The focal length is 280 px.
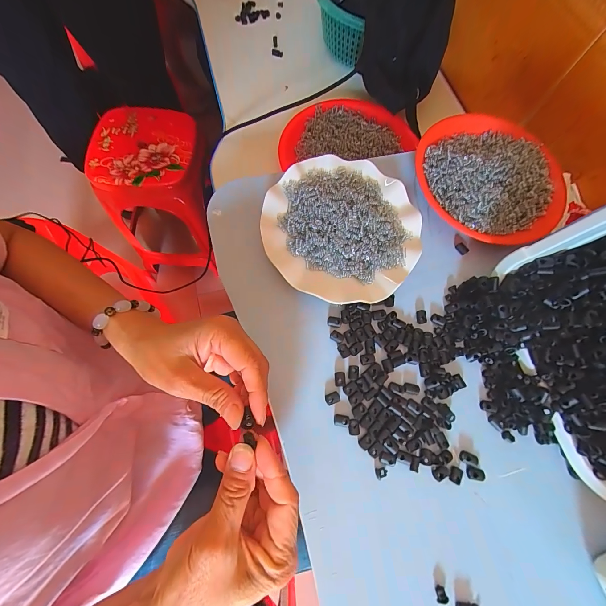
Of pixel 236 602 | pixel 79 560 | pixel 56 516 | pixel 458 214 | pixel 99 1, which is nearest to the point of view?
pixel 236 602

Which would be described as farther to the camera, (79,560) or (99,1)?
(99,1)

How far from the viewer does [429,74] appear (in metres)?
0.425

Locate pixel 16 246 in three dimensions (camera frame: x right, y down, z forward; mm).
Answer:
(-278, -55, 270)

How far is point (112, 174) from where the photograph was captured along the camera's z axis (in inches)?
25.58

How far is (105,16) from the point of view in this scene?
795 mm

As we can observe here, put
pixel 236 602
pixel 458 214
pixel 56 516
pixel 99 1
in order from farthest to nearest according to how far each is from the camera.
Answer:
pixel 99 1
pixel 458 214
pixel 56 516
pixel 236 602

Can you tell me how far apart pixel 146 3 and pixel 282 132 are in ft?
2.118

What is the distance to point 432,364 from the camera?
0.995ft

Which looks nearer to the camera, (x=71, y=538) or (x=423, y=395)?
(x=71, y=538)

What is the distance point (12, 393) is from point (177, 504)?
0.231 meters

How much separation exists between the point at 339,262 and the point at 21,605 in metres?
0.351

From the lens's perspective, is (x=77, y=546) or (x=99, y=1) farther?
(x=99, y=1)

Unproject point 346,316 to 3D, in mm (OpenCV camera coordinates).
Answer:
(49, 15, 311)

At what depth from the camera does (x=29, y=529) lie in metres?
0.171

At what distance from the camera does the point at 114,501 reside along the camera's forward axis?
246mm

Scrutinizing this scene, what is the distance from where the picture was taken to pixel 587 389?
258 mm

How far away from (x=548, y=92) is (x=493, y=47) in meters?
0.132

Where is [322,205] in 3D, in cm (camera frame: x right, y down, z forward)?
(2.2, -11.2, 31.9)

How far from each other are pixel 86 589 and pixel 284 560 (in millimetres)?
233

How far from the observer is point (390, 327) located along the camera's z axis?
1.029 ft

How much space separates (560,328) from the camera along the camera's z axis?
27.5 cm

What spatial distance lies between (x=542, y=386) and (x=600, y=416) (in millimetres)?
45
